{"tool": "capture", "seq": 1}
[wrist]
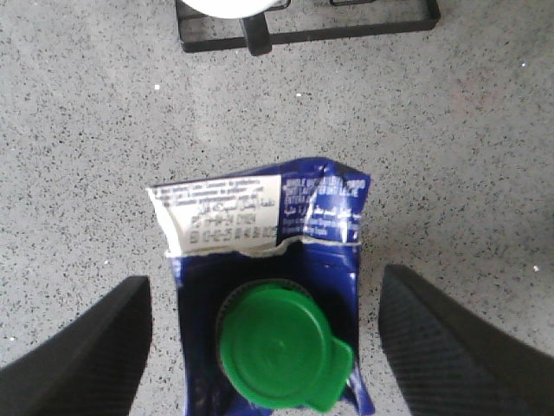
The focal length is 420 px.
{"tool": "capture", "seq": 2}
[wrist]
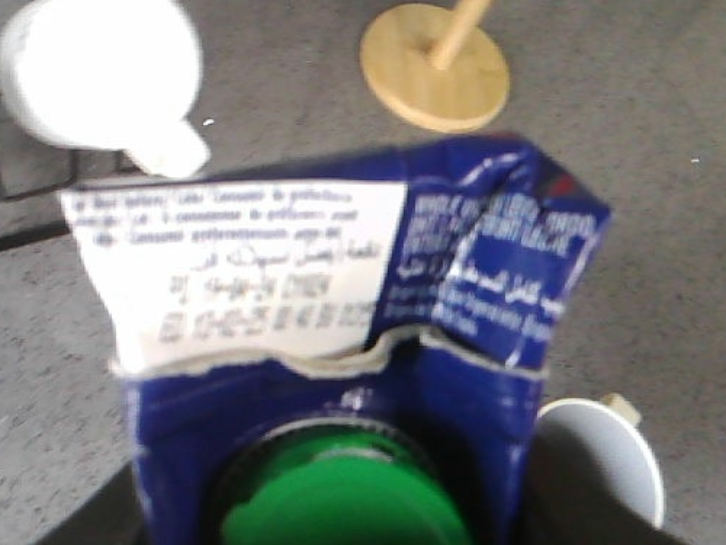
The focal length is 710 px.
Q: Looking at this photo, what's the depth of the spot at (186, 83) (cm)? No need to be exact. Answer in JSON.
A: {"estimate_cm": 35}
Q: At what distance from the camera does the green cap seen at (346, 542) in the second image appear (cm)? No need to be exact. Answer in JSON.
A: {"estimate_cm": 8}
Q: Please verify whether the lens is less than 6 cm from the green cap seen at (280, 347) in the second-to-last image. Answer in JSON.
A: {"estimate": false}
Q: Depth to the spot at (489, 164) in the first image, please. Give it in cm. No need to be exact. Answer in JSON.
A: {"estimate_cm": 36}
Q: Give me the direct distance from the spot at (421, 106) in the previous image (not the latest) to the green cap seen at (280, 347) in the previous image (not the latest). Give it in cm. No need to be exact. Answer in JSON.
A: {"estimate_cm": 30}
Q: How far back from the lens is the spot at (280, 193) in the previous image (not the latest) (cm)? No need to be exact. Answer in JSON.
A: {"estimate_cm": 13}
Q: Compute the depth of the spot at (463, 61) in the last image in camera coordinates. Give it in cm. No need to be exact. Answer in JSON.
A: {"estimate_cm": 62}
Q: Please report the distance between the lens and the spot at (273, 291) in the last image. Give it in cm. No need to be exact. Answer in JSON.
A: {"estimate_cm": 7}
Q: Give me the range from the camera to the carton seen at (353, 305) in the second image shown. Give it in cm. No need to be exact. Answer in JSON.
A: {"estimate_cm": 8}
